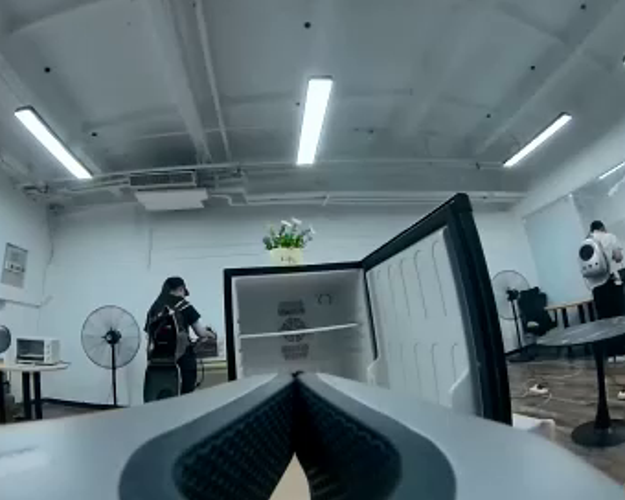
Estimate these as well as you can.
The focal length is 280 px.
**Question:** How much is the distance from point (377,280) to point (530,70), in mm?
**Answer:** 4184

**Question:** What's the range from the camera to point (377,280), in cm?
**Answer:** 71.0

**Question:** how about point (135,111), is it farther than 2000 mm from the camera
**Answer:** Yes.

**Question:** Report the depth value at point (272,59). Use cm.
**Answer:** 249.9

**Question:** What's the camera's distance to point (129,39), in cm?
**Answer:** 183.0

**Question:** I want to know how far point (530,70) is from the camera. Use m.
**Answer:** 2.751

